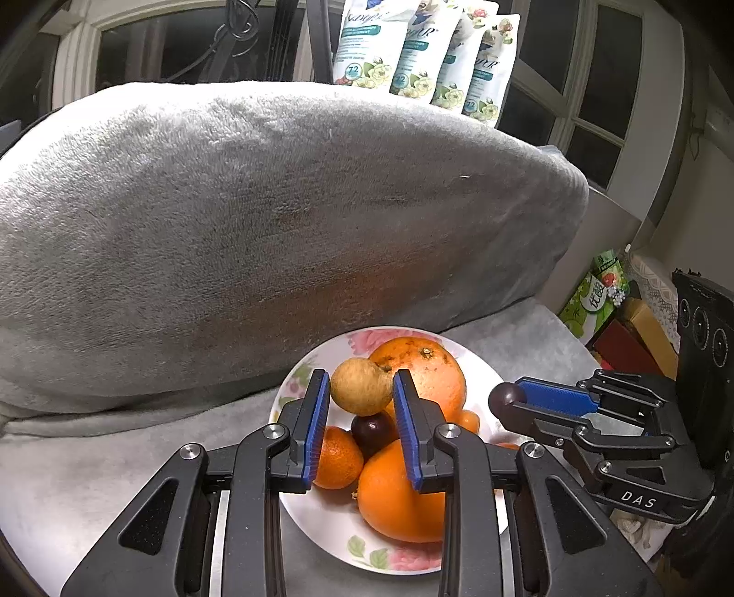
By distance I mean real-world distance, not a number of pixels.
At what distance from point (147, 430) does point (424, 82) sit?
44.5cm

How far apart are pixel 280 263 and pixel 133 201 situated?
0.071 metres

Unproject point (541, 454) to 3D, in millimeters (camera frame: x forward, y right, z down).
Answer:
(61, 52, 43)

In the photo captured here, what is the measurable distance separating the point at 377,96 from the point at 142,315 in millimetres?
150

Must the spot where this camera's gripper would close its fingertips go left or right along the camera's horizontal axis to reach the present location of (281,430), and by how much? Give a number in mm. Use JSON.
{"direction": "left", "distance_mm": 25}

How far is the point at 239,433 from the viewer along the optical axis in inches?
6.47

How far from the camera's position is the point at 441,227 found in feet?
0.561

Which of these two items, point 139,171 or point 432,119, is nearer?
point 139,171

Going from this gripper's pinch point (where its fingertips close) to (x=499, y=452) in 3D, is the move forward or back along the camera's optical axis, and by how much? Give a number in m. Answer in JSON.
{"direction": "back", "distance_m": 0.060}

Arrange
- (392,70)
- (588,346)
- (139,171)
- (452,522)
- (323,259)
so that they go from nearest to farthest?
1. (452,522)
2. (139,171)
3. (323,259)
4. (392,70)
5. (588,346)

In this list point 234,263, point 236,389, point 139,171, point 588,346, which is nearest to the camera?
point 139,171

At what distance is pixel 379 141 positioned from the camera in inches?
4.50

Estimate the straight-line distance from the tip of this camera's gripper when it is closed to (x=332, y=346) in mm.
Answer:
72

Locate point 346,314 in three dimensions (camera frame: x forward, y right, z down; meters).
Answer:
(0.184, -0.010, 0.006)

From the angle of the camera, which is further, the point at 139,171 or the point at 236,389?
the point at 236,389

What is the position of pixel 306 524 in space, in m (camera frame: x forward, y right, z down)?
(0.110, -0.029, 0.112)

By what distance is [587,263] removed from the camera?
0.504 m

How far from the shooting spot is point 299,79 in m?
0.612

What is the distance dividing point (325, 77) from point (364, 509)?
0.877 feet

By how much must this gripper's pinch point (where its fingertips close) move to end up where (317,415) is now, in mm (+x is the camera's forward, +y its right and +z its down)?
(-41, -15, 2)

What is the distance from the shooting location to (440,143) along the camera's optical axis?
131mm

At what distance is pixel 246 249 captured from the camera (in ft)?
0.357

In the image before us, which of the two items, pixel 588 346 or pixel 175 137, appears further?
pixel 588 346

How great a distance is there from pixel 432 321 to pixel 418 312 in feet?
0.084

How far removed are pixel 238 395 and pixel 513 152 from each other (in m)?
0.269

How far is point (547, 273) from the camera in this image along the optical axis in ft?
1.049

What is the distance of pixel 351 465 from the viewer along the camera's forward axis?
0.127 meters
